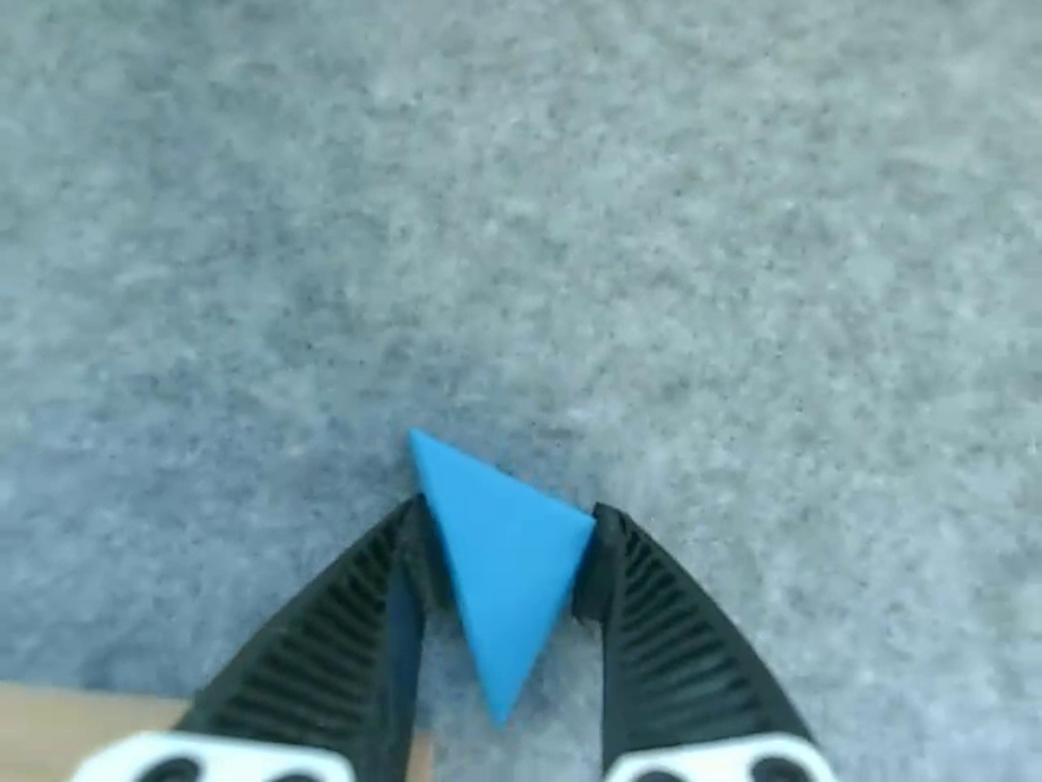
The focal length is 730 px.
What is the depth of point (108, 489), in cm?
12.1
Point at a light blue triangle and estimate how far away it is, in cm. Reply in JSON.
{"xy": [500, 562], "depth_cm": 10.9}
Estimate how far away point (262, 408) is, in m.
0.12
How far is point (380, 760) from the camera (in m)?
0.08
